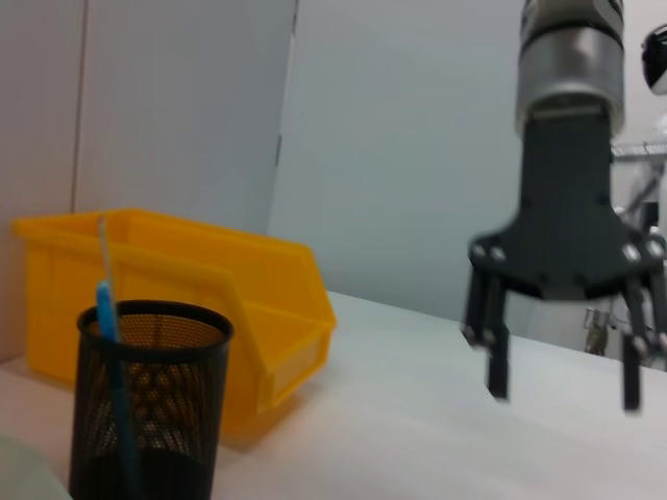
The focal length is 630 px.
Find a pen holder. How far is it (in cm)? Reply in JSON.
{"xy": [170, 358], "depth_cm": 31.3}
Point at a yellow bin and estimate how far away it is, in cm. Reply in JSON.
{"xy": [261, 280], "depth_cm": 54.8}
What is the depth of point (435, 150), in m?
0.879
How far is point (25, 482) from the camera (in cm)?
27.6
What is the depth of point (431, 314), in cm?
91.7
